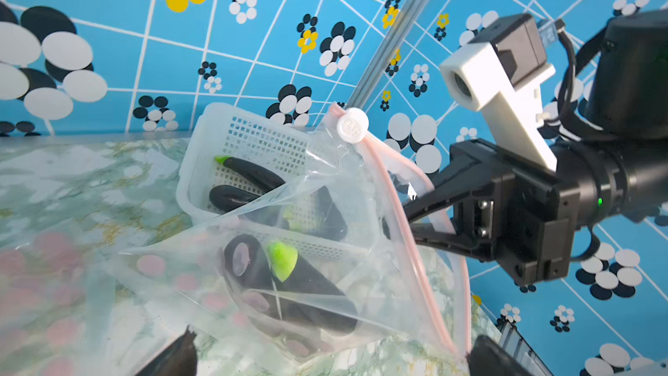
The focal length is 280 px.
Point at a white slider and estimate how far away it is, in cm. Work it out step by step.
Location: (352, 124)
Edges: (342, 138), (364, 113)
Size in pixels = sqrt((364 - 342)^2 + (138 - 113)^2) = 33 px
Physical size: about 1.7 cm
Distance from the camera = focal length * physical size / size in pixels = 280 * 1.7 / 33 = 14.4 cm
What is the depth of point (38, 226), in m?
0.373
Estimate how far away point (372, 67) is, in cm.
87.2
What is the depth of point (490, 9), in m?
0.684
